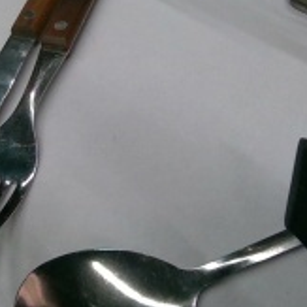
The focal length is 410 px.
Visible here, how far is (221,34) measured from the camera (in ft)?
0.620

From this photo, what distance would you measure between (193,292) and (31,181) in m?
0.064

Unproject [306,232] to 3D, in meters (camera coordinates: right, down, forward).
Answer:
(0.033, 0.017, 0.097)

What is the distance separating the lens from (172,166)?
0.485ft

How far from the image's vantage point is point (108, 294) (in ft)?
0.358

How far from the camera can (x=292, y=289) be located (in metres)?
0.126

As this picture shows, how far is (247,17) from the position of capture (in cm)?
19.6

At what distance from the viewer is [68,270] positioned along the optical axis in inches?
4.40

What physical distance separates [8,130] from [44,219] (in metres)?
0.038

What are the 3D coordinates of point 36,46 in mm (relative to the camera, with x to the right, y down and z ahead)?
(-52, -48, 174)

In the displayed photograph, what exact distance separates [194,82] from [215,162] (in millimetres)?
40

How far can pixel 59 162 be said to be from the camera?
0.146 metres

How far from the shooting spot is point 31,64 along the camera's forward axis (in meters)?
0.169

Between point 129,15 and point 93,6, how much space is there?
0.020 meters

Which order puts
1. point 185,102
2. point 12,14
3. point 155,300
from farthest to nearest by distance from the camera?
point 12,14, point 185,102, point 155,300

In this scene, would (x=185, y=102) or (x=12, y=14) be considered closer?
(x=185, y=102)

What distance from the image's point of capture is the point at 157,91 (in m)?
0.168

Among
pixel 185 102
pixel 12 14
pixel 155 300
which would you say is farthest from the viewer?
pixel 12 14

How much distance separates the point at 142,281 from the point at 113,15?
0.130 m

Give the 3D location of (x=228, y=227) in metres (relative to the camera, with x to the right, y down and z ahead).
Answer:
(0.023, 0.023, 0.136)

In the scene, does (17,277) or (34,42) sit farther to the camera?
(34,42)

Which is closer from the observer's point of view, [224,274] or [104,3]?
[224,274]
